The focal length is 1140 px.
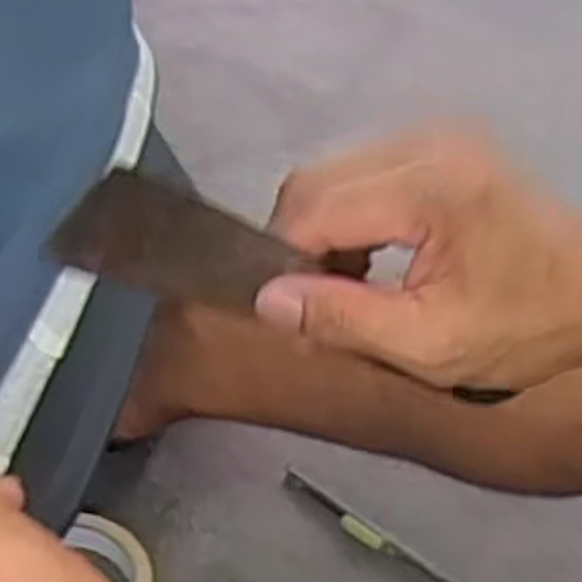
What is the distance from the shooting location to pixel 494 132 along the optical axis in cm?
115.4

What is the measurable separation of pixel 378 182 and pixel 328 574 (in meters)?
0.351

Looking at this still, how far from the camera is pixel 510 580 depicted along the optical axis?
66.3cm

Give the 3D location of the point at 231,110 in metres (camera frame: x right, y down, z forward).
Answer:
(-0.060, -0.181, 1.148)

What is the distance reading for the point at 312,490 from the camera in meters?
0.702

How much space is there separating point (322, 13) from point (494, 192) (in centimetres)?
93.3

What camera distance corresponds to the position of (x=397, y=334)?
0.375m

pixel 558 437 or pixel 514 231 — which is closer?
pixel 514 231

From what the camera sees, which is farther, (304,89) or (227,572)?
(304,89)

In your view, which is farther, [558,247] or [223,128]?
[223,128]

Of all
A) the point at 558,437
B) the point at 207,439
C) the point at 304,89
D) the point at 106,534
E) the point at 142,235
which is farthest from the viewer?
the point at 304,89

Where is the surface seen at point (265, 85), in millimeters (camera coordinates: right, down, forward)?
(-26, -203, 1139)

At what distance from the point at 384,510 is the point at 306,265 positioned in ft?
1.147

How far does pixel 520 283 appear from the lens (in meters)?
0.374

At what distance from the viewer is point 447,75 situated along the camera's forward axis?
3.958 feet

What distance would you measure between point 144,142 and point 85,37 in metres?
0.071

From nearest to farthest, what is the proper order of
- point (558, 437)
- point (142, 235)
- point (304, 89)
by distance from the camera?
1. point (142, 235)
2. point (558, 437)
3. point (304, 89)

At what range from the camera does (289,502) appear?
0.700 meters

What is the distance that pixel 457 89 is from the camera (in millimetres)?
1196

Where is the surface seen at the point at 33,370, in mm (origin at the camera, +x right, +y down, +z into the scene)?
(-111, 34, 482)

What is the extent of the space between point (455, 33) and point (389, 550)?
73.8cm

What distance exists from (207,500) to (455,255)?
37.4cm

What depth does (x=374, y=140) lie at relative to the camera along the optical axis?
3.820 feet
